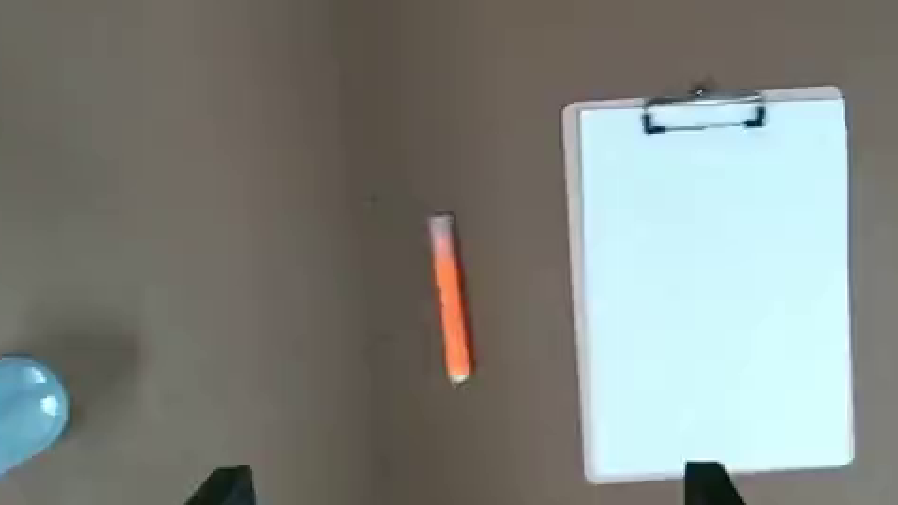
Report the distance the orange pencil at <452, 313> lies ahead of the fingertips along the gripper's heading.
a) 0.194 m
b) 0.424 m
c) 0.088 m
b
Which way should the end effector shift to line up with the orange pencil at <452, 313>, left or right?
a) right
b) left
b
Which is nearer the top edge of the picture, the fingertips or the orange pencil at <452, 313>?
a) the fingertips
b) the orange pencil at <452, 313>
b
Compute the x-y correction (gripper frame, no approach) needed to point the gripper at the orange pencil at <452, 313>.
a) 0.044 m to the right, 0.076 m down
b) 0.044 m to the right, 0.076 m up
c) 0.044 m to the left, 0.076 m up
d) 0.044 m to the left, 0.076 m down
d
